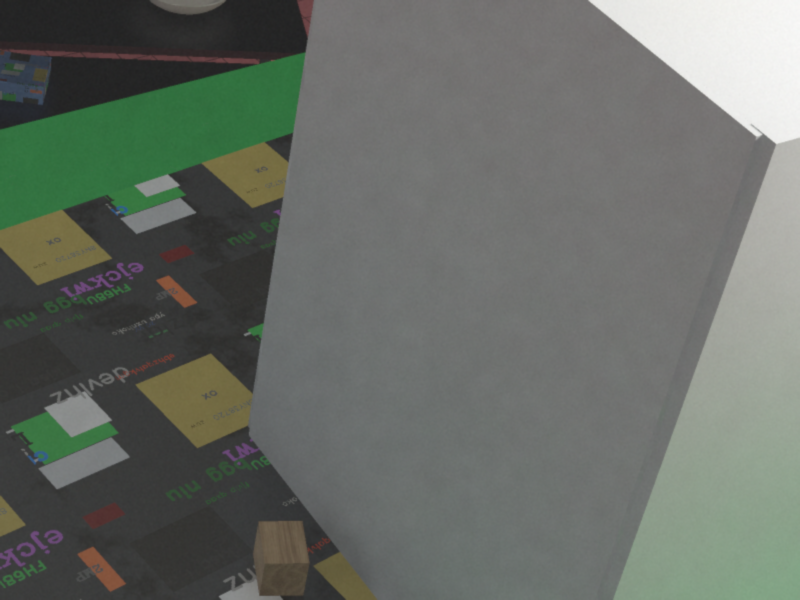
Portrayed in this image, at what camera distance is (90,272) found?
117.9cm

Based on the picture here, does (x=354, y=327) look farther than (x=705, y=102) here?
Yes

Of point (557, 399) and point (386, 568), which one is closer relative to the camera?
point (557, 399)

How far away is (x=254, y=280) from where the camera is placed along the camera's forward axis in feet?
3.941

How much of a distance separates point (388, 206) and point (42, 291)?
0.351 metres

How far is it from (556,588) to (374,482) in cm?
15.5

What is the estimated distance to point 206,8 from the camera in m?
2.162

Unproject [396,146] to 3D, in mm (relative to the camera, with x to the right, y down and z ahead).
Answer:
(-2, -75, 870)

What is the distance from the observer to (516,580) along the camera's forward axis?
0.876 metres

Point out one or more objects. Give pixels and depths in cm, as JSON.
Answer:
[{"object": "block", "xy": [281, 558], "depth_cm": 97.6}]

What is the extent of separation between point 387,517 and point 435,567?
4.5 centimetres

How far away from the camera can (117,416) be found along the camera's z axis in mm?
1079

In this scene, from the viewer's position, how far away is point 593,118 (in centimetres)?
74.1

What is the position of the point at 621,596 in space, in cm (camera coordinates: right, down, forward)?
(10.2, 13.6, 82.2)

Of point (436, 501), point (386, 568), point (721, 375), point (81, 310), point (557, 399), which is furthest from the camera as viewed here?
point (81, 310)

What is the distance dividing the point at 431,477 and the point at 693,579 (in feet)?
0.478

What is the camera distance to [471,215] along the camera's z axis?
831 millimetres

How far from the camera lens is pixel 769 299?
0.731m
